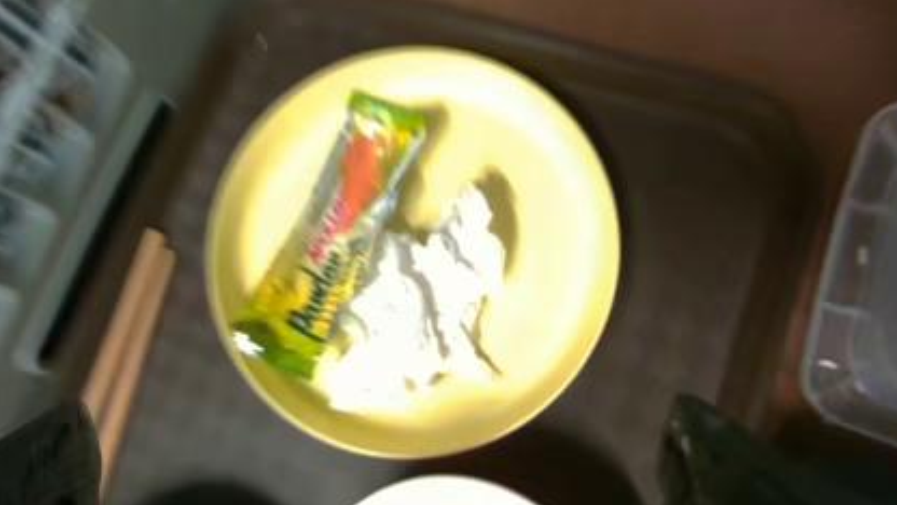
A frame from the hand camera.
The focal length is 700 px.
Distance of the round yellow plate from the lens? A rough figure will do. Tell me briefly.
=> Around 323 mm.
Determine the physical width of the round yellow plate. A rough figure will do. Answer in a sentence.
=> It's about 186 mm across.
Distance between the black tray at <233, 486> and the round yellow plate at <507, 143> please
A rough figure will do. Answer in a sentence.
=> I'd say 204 mm.
Need depth of the black tray from the camera. A rough figure will do. Tell me briefly.
=> 325 mm or so.
